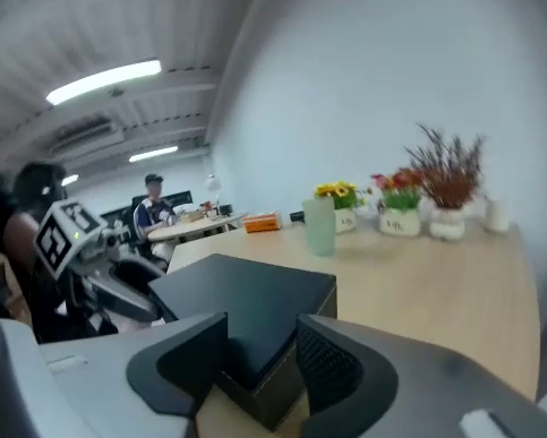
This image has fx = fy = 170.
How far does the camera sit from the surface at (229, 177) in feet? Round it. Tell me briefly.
About 11 feet from the camera.
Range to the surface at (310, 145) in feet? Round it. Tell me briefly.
Maybe 4 feet.
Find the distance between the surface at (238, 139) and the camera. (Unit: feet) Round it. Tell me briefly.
Looks like 8 feet.
